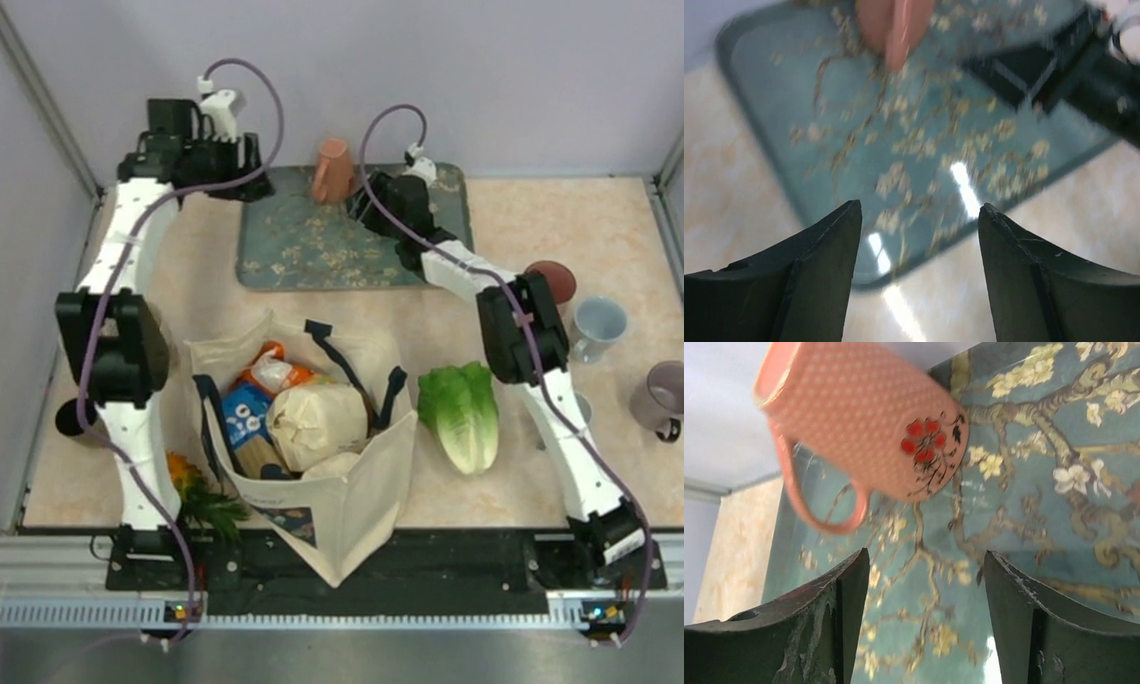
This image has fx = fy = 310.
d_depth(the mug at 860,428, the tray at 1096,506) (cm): 2.4
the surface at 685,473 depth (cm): 50.1
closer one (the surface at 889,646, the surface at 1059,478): surface at 1059,478
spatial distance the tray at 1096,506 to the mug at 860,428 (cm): 11.7
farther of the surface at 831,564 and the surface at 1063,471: surface at 831,564
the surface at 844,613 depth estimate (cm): 10.6
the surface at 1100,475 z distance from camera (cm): 13.3
